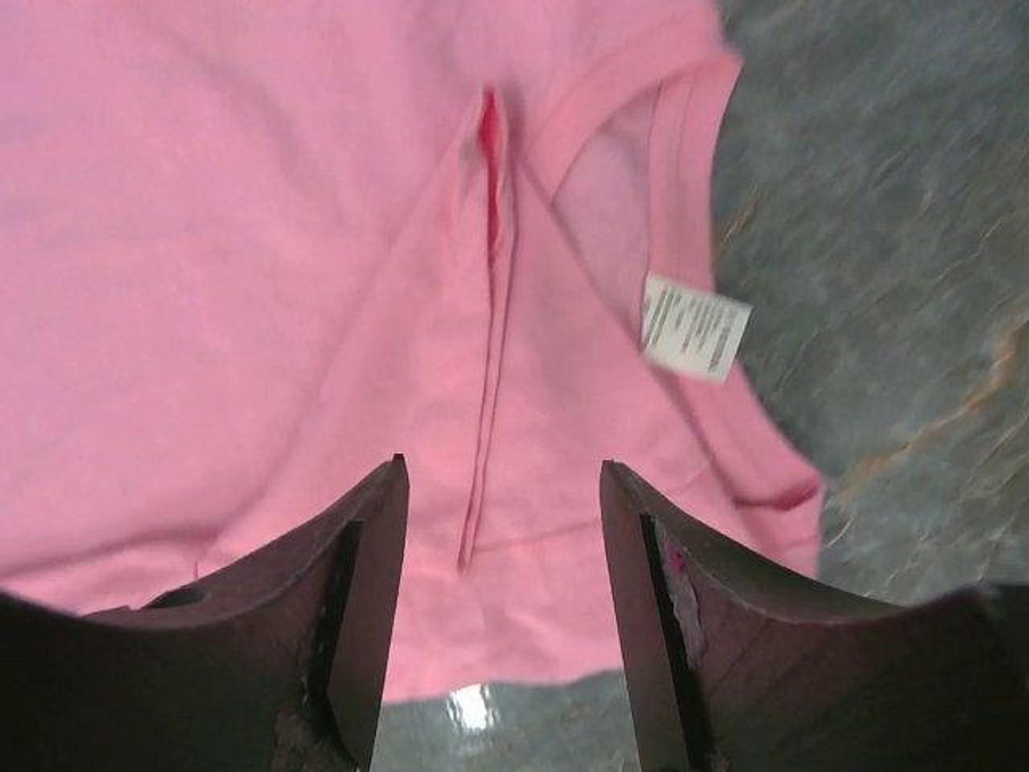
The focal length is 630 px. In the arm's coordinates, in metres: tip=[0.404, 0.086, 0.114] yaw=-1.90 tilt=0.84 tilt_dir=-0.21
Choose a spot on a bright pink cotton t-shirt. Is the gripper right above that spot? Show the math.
Bright pink cotton t-shirt: pixel (319, 240)
Spot straight below the gripper: (538, 431)
Gap right in the picture: about -0.088 m
Gap up in the picture: about 0.077 m
Picture right, in the arm's axes = (cos(yaw), sin(yaw)) = (cos(-1.90), sin(-1.90)) = (-0.323, -0.946)
Picture up, in the arm's axes = (-sin(yaw), cos(yaw)) = (0.946, -0.323)
Move = gap right * picture right + gap up * picture up = -0.088 * (-0.323, -0.946) + 0.077 * (0.946, -0.323) = (0.101, 0.058) m
Goal = tip + move = (0.404, 0.086) + (0.101, 0.058) = (0.505, 0.144) m
Distance to move = sqrt(0.101^2 + 0.058^2) = 0.116 m
Lined up (within 0.02 m)? 0.116 >= 0.02, so no
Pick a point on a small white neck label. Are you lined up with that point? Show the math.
Small white neck label: pixel (692, 325)
Spot straight below the gripper: (538, 431)
Gap right in the picture: about 0.058 m
Gap up in the picture: about 0.041 m
Picture right, in the arm's axes = (cos(yaw), sin(yaw)) = (cos(-1.90), sin(-1.90)) = (-0.323, -0.946)
Picture up, in the arm's axes = (-sin(yaw), cos(yaw)) = (0.946, -0.323)
Move = gap right * picture right + gap up * picture up = 0.058 * (-0.323, -0.946) + 0.041 * (0.946, -0.323) = (0.020, -0.068) m
Goal = tip + move = (0.404, 0.086) + (0.020, -0.068) = (0.424, 0.018) m
Distance to move = sqrt(0.020^2 + (-0.068)^2) = 0.071 m
Lined up (within 0.02 m)? 0.071 >= 0.02, so no
